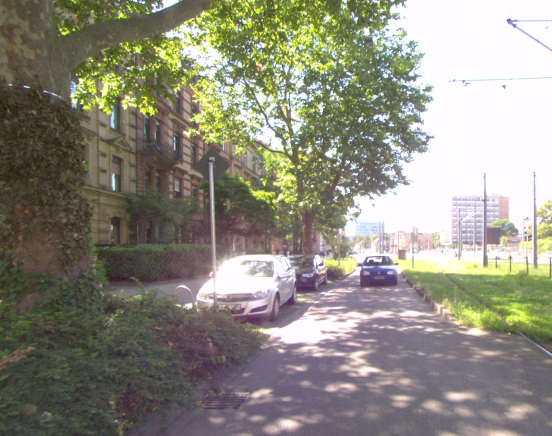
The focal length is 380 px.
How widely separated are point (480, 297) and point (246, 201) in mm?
18352

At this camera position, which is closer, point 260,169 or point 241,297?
point 241,297

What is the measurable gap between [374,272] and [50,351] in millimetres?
14038

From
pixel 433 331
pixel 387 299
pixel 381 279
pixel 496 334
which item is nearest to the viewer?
pixel 496 334

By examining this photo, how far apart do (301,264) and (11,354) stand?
44.6 feet

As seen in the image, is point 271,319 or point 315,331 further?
point 271,319

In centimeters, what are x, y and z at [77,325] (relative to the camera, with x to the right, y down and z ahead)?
(-210, 121, 476)

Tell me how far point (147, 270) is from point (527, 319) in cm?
1481

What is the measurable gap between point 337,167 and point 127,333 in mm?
18814

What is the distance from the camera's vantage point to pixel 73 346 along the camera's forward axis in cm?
417

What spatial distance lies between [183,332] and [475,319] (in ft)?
20.9

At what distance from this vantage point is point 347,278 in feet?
74.8

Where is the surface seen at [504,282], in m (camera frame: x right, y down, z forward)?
(10.18, 2.80, 15.08)

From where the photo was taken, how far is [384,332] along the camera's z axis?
24.0 ft

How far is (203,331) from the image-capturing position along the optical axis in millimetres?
5608

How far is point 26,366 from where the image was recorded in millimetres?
3759

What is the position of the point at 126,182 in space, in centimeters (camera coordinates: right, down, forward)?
(-894, -208, 2747)

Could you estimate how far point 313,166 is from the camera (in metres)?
18.4

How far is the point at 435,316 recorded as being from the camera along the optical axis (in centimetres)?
872

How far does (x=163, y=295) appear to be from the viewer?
15.1 metres

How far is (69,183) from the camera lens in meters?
4.93

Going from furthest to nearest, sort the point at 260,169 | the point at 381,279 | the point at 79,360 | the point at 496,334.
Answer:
1. the point at 260,169
2. the point at 381,279
3. the point at 496,334
4. the point at 79,360

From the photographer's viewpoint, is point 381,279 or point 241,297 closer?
point 241,297
